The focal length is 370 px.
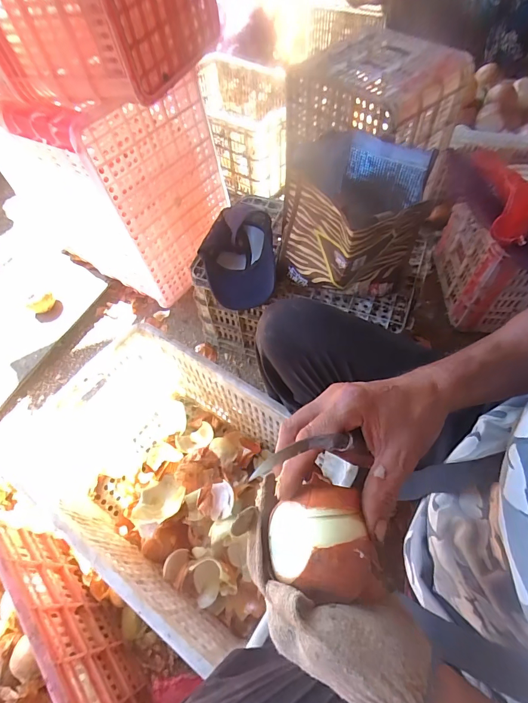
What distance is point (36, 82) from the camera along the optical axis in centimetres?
61.8

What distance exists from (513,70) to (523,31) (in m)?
0.116

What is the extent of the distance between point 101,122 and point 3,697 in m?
0.879

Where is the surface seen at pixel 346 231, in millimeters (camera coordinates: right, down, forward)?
(123, -181, 557)

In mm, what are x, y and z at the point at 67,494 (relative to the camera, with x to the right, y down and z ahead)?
(-422, 308, 798)

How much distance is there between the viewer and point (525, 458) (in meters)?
0.288

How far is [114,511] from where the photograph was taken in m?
0.798

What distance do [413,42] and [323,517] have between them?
2.793 ft

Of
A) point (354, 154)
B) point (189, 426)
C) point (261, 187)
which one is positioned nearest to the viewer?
point (354, 154)

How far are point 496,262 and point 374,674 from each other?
2.589 ft

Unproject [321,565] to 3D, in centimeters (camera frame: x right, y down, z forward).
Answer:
(3.6, 13.4, 23.2)

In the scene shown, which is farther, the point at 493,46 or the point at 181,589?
the point at 493,46

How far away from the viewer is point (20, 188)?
0.968 metres

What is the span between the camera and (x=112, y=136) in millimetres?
669

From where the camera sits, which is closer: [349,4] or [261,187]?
[349,4]

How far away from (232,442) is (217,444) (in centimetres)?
3.3

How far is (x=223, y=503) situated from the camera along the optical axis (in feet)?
2.290

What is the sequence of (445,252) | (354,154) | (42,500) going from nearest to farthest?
(354,154) < (42,500) < (445,252)

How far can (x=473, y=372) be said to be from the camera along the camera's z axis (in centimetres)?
31.2

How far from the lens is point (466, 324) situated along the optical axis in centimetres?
96.3

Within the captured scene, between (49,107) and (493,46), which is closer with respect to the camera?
(49,107)

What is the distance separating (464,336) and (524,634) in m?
0.782

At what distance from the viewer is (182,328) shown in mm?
1042
